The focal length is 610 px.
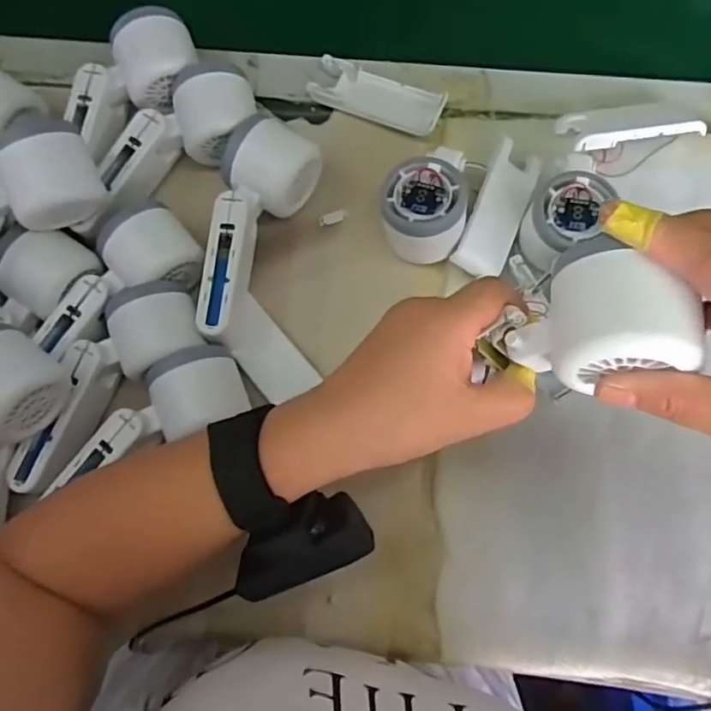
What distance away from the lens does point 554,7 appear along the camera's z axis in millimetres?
575

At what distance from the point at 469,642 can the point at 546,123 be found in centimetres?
37.8

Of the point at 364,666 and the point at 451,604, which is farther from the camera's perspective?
the point at 451,604

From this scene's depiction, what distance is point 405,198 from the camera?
0.416m

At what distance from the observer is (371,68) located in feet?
1.587

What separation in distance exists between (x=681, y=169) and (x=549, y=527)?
0.943ft

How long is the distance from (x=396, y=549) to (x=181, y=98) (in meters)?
0.354

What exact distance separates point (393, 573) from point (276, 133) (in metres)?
0.314

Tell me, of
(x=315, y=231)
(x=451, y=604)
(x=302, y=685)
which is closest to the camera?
(x=302, y=685)

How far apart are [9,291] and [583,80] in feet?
1.508

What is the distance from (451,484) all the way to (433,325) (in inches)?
6.72

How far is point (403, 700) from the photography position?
28.1 centimetres

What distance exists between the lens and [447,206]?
0.409m

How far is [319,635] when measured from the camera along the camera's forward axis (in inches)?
15.83

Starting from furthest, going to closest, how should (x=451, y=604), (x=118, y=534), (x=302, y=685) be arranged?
(x=451, y=604) → (x=118, y=534) → (x=302, y=685)

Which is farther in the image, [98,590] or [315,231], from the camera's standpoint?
[315,231]

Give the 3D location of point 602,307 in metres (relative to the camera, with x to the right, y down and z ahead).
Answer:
(0.098, -0.019, 0.241)

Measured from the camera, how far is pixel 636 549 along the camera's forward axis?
40.9 centimetres

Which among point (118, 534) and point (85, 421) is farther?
point (85, 421)

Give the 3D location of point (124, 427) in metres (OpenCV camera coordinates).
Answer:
(-0.147, 0.045, 0.387)

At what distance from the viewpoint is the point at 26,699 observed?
268mm

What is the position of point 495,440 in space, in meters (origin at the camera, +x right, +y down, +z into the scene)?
(0.097, 0.059, 0.423)

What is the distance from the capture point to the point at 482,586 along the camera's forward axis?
40.8cm
